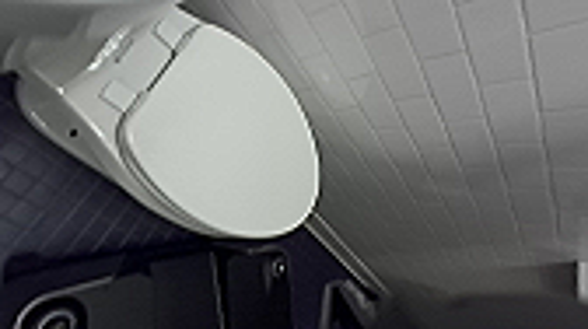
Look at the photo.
> Is the lid over 53 cm across? True or false?
false
> Left or right: in which direction does the white toilet need to move to be horizontally centred, with the camera kept still?
right
